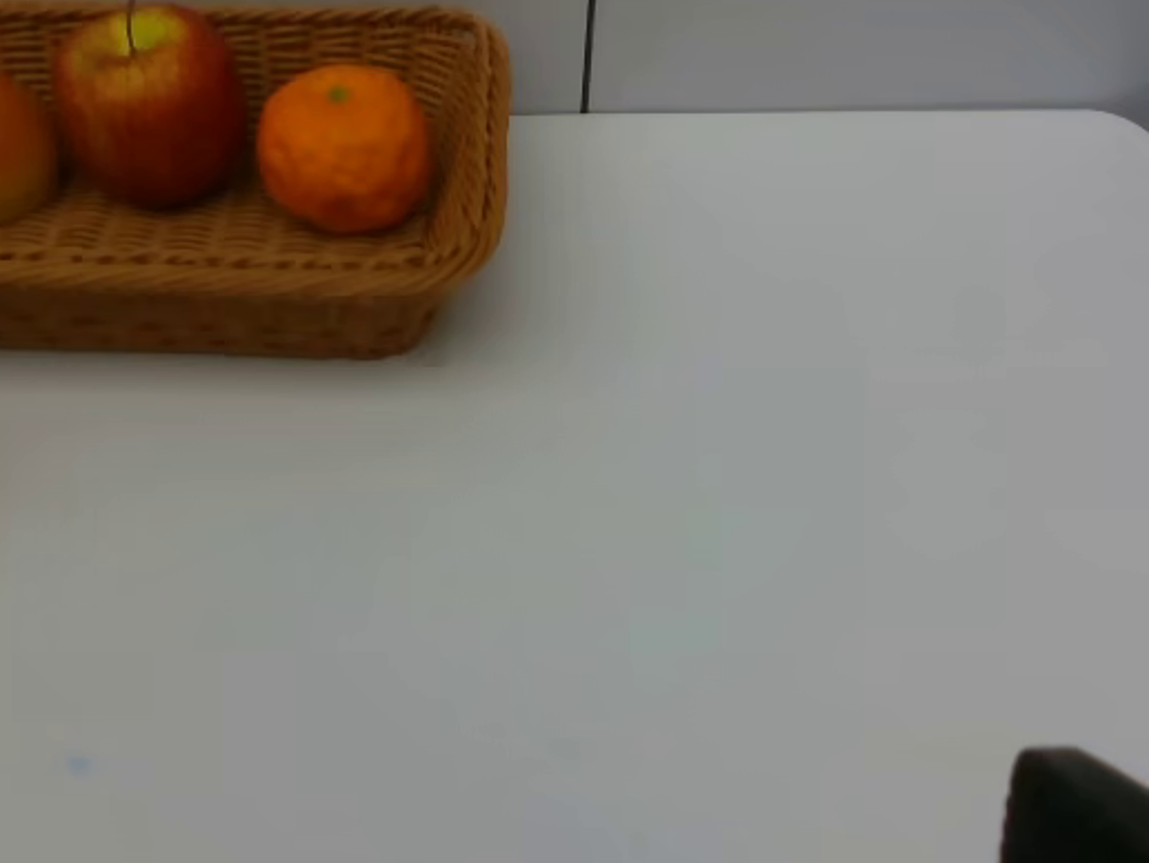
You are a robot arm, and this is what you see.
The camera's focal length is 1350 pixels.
the depth at the tan basket? Measure in mm. Number only.
502

distance from camera to the red apple at pixel (143, 78)? Measure in mm. Number only.
567

Determine the distance from the red apple at pixel (143, 78) to the tan basket at pixel (223, 274). Measure in mm. Number only.
119

I'm wondering whether the red apple at pixel (143, 78) is less wide than 200 mm. Return a boolean.
True

